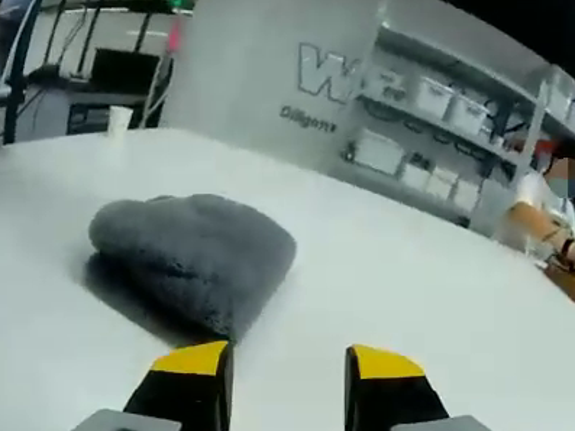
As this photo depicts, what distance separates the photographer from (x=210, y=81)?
2639 mm

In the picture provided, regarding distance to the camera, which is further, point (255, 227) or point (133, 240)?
point (255, 227)

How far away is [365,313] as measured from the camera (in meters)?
0.36

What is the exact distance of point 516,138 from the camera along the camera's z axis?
237.1 cm

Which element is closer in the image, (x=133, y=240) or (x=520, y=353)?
(x=133, y=240)

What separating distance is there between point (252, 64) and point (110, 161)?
238.8 centimetres

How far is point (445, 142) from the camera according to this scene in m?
2.56

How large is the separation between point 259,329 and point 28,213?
0.33m

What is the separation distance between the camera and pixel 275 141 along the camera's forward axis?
2796mm

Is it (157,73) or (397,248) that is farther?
(157,73)

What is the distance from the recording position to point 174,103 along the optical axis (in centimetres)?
270.7

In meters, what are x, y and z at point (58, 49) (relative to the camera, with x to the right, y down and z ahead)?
(-3.370, -2.434, 3.077)

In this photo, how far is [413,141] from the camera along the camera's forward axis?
2.61 meters

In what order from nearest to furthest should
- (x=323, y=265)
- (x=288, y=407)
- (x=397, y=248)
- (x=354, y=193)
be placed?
(x=288, y=407) < (x=323, y=265) < (x=397, y=248) < (x=354, y=193)

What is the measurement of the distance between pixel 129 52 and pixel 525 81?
4.21 metres

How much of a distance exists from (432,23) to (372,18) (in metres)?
0.59

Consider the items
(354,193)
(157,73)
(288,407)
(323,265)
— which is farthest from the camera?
(157,73)

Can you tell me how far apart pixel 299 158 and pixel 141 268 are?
2.66 m

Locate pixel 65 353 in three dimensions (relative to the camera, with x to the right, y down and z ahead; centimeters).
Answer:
(-16.0, 10.3, 16.3)

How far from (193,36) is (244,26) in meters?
0.50

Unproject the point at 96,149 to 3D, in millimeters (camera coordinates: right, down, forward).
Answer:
(-450, -154, 611)

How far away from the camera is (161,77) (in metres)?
2.43

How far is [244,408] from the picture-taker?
186 mm
